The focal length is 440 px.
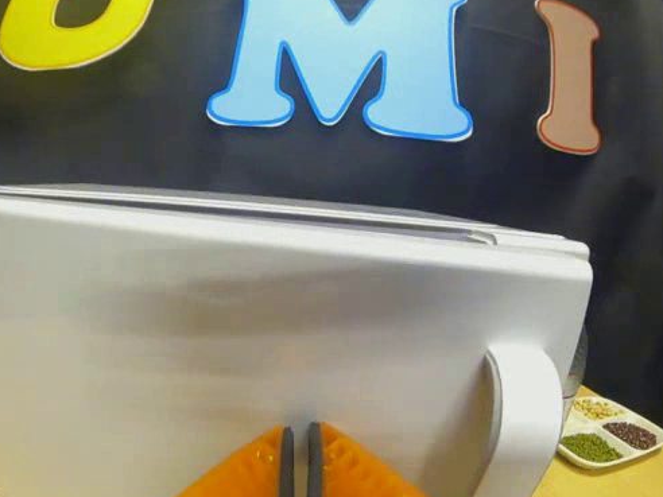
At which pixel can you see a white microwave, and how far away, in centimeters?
(240,346), 13.7 centimeters

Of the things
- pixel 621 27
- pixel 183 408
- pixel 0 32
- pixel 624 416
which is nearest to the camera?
pixel 183 408

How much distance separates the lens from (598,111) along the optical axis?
1.956ft

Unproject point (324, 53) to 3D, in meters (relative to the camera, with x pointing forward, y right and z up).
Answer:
(0.528, -0.007, 0.294)

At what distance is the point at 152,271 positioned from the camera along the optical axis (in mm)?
135

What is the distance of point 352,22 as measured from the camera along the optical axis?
528 millimetres

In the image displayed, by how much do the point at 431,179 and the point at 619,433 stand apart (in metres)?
0.425

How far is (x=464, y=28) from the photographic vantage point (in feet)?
1.792

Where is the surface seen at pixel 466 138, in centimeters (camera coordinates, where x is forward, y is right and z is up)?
(56.2, 18.4, 17.1)

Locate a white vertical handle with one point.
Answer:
(528, 433)

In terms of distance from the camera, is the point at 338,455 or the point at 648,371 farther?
the point at 648,371

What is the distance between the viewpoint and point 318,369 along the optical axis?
13.8 centimetres

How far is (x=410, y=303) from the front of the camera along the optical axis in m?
0.135

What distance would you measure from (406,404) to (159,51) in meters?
0.578

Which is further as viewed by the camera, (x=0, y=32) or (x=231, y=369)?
(x=0, y=32)

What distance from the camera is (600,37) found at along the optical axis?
0.582 m

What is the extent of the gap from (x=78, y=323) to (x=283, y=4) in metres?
0.563

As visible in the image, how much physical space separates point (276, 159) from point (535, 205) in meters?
0.376

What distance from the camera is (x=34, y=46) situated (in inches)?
18.78
